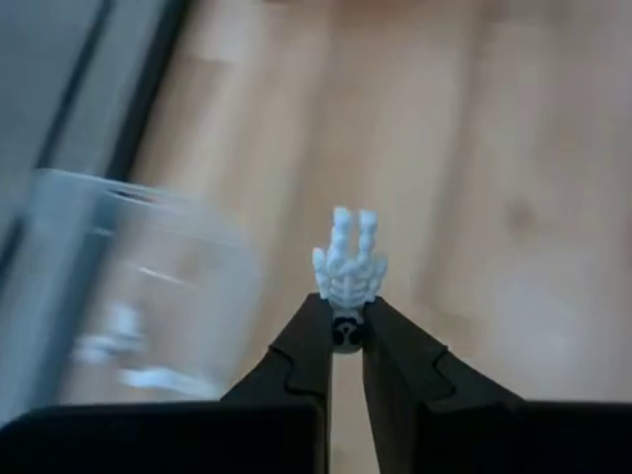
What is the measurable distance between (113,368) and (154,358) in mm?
32

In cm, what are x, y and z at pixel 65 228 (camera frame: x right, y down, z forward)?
(-16.9, -0.6, 28.2)

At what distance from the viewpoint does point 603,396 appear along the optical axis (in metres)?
0.229

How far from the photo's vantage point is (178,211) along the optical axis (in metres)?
0.316

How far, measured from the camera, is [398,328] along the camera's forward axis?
0.085 m

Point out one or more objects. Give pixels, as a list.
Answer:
- clear bin [133,310]
- white skeleton trinket [349,271]

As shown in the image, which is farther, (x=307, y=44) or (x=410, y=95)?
(x=307, y=44)

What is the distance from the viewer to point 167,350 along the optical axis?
288mm

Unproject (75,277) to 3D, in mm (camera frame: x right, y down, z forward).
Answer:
(-174, 29, 304)

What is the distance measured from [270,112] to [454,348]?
8.09 inches

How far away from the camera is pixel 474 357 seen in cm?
24.8

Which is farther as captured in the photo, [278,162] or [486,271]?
[278,162]

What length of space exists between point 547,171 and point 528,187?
0.015m

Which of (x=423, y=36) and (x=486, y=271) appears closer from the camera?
(x=486, y=271)

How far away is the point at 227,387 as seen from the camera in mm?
276

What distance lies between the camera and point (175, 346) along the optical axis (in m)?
0.288

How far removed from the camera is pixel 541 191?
0.259 m

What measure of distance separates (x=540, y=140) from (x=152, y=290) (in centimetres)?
27.7
